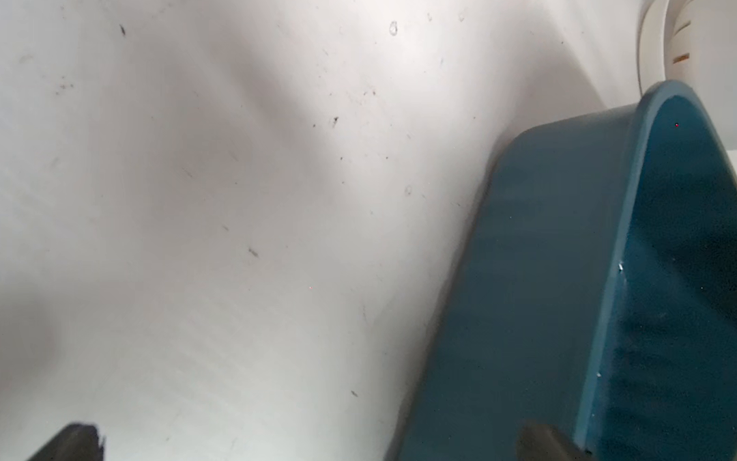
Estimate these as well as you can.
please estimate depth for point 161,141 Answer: Roughly 11.9 cm
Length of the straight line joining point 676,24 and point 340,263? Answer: Roughly 30.4 cm
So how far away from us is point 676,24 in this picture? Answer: Roughly 32.4 cm
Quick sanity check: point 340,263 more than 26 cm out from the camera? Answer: No
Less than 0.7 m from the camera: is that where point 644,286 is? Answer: Yes
